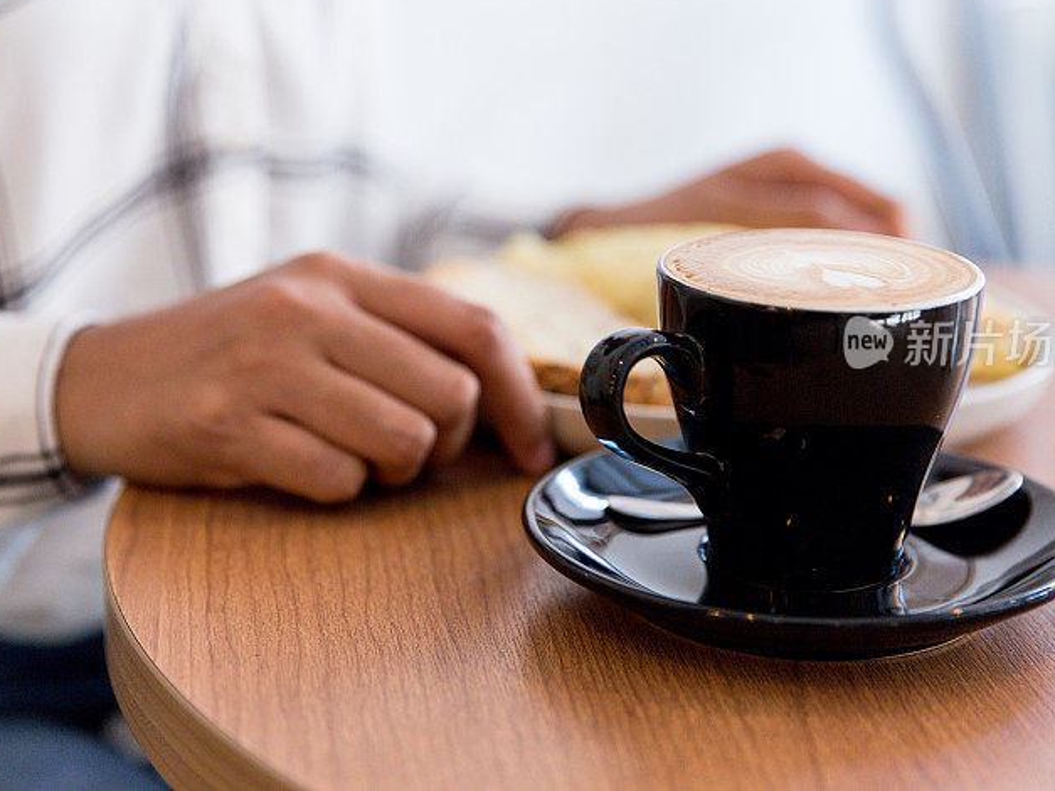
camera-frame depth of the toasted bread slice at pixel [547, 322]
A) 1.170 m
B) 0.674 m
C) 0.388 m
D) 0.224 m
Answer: B
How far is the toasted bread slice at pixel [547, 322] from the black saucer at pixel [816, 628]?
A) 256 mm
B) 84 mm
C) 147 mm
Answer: A
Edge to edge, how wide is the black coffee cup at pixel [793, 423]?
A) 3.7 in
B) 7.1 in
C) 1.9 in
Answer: A
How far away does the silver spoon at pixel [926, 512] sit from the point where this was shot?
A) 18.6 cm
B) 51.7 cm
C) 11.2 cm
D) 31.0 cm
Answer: B
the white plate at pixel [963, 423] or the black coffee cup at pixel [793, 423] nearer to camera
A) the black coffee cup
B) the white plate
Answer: A
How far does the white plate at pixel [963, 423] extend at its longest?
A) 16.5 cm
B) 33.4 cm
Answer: A
